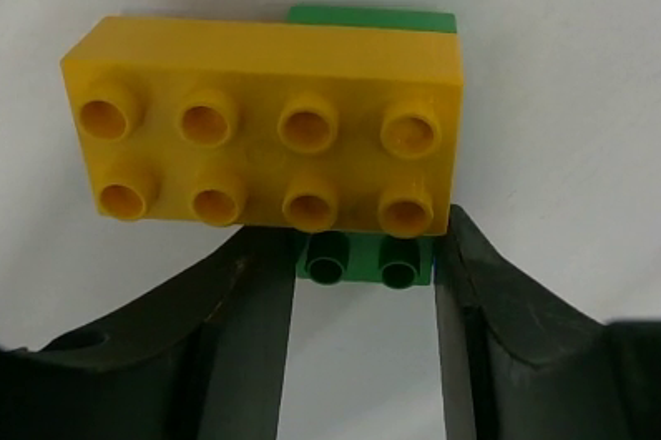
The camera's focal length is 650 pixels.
Operator: Is the yellow brick's width bigger than 2.1 centimeters?
Robot: yes
Operator: How long is the yellow brick at its longest point, in cm? Just the number.
Robot: 6.1
